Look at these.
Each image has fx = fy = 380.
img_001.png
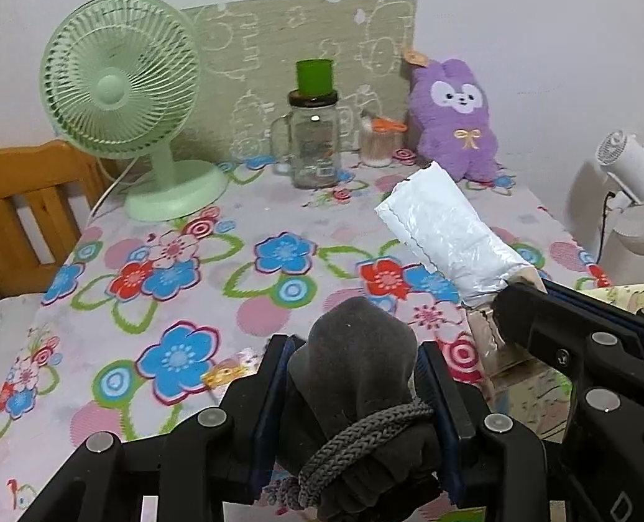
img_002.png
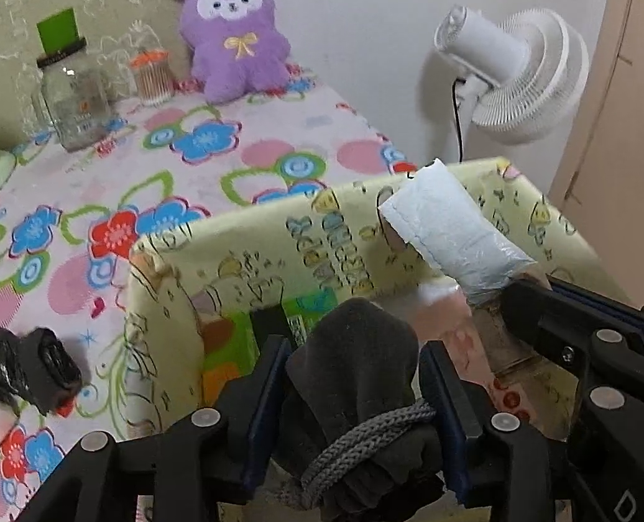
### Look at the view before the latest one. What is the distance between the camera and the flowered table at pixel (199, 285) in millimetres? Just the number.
410

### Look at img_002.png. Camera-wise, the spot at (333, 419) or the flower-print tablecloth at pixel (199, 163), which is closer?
spot at (333, 419)

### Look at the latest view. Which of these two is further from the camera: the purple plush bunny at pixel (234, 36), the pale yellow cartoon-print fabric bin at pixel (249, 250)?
purple plush bunny

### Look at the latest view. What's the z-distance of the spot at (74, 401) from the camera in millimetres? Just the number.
204

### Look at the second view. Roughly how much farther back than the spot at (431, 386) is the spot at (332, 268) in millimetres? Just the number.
107

